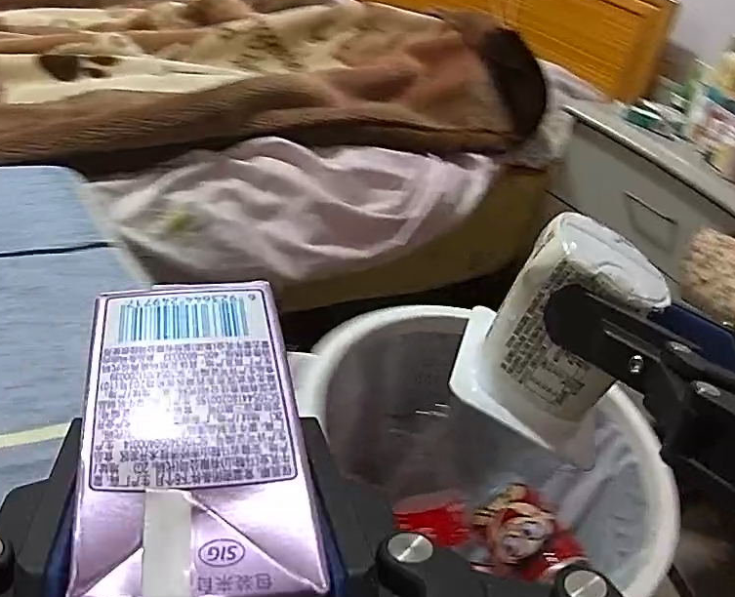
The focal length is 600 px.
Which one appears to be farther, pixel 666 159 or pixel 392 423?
pixel 666 159

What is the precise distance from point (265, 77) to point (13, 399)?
57.4cm

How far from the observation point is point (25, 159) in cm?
49.3

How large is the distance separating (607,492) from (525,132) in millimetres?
683

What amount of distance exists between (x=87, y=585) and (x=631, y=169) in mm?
946

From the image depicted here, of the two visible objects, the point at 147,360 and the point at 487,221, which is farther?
the point at 487,221

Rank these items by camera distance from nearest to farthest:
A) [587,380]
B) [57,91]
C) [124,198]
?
[587,380] < [124,198] < [57,91]

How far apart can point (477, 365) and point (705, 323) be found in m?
0.084

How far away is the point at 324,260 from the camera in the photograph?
705mm

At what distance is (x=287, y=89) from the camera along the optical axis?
737 mm

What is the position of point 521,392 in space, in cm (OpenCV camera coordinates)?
(5.1, 3.0, 18.9)

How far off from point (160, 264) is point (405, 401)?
1.006 feet

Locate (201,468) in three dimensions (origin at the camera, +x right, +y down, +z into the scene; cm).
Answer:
(-2.4, 2.6, 8.5)

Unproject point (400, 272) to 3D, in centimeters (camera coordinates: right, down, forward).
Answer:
(4.9, -3.7, 88.1)

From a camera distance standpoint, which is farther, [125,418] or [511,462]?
[511,462]

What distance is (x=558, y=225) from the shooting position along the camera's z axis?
183mm

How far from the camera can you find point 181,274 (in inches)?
23.78

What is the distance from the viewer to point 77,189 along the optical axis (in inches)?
16.74

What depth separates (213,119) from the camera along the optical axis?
648 millimetres

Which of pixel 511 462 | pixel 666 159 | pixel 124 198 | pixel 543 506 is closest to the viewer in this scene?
pixel 543 506

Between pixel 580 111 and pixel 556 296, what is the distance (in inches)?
33.48

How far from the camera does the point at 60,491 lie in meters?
0.081

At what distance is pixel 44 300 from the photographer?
0.308 m
